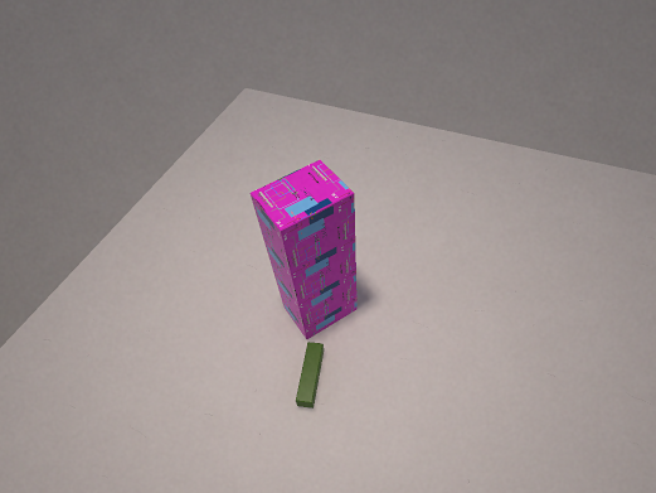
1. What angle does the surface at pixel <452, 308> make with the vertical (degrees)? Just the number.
90
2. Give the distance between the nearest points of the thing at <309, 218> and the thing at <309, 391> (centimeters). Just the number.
1.1
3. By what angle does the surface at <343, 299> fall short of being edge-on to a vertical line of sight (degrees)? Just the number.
0
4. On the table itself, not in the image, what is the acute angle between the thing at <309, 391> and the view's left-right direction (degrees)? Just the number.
81
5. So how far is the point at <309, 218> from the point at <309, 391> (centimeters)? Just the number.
18.8
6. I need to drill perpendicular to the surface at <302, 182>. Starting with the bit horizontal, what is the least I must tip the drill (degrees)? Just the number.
90
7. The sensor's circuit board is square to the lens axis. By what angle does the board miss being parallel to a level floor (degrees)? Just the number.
40
